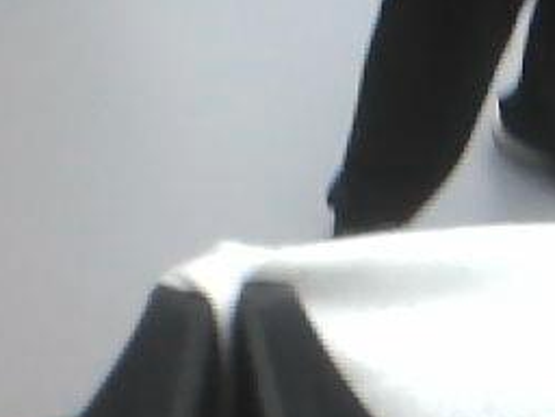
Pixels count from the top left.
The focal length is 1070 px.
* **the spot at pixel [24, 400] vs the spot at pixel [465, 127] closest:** the spot at pixel [465, 127]
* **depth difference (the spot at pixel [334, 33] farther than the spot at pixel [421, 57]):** 2.8 ft
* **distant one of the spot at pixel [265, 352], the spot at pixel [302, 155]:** the spot at pixel [302, 155]
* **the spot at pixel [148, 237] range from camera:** 5.6 ft
